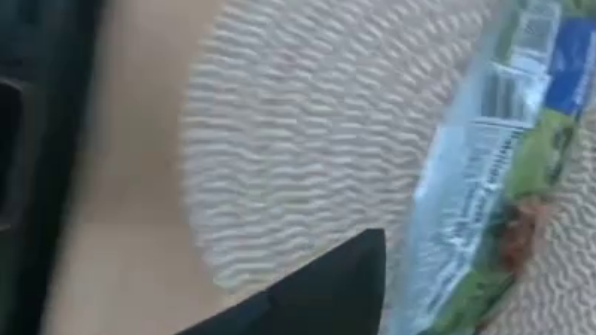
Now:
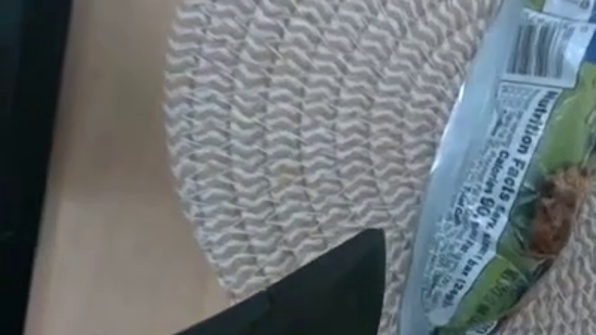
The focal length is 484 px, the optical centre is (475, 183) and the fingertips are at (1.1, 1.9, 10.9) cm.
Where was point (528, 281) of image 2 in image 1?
[497, 291]
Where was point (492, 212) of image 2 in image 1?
[466, 233]
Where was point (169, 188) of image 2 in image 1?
[182, 219]
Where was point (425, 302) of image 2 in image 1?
[410, 313]
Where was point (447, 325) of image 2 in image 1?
[429, 330]
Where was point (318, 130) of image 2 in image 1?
[316, 165]
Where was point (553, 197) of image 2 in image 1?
[518, 220]
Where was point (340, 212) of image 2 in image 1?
[335, 236]
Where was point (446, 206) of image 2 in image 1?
[427, 229]
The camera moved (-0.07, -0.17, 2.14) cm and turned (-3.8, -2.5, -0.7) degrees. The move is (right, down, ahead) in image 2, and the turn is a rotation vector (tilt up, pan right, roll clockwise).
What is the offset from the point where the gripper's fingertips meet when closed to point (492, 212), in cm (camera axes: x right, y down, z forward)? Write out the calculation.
In image 1: (466, 233)
Lens distortion: small
Without the rotation = (466, 233) rotated by (3.8, 2.5, 0.7) degrees = (487, 201)
Disparity in y = 201 - 212 = -11 px
Pixels from centre = 201 - 183 = 18 px
Depth = (focal length × move down - pixels from centre × move ahead) / disparity = (484 × (-0.17) - 18 × 2.14) / (-11) = (-82.28 - 38.52) / (-11) = -120.8 / (-11) = 11.0 cm
Right of the camera = (x - centre x) × depth / focal length = (492 - 475) × 11.0 / 484 = 0.4 cm
Down from the camera = (y - centre y) × depth / focal length = (212 - 183) × 11.0 / 484 = 0.7 cm
From the fingertips = (right, down, depth) - fingertips = (0.4, 0.7, 11.0) - (1.1, 1.9, 10.9) = (-0.7, -1.2, 0.1) cm
Between the fingers? maybe
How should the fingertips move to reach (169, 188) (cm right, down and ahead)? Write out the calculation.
In image 1: (182, 219)
Lens distortion: small
Without the rotation = (182, 219) rotated by (3.8, 2.5, 0.7) degrees = (211, 183)
Disparity in x = 211 - 169 = 42 px
Pixels from centre = 211 - 475 = -264 px
Depth = (focal length × move right - pixels from centre × move ahead) / disparity = (484 × (-0.07) - (-264) × 2.14) / 42 = (-33.88 - (-564.96)) / 42 = 531.08 / 42 = 12.6 cm
Right of the camera = (x - centre x) × depth / focal length = (169 - 475) × 12.6 / 484 = -8.0 cm
Down from the camera = (y - centre y) × depth / focal length = (188 - 183) × 12.6 / 484 = 0.1 cm
From the fingertips = (right, down, depth) - fingertips = (-8.0, 0.1, 12.6) - (1.1, 1.9, 10.9) = (-9.1, -1.8, 1.7) cm
Between the fingers? no
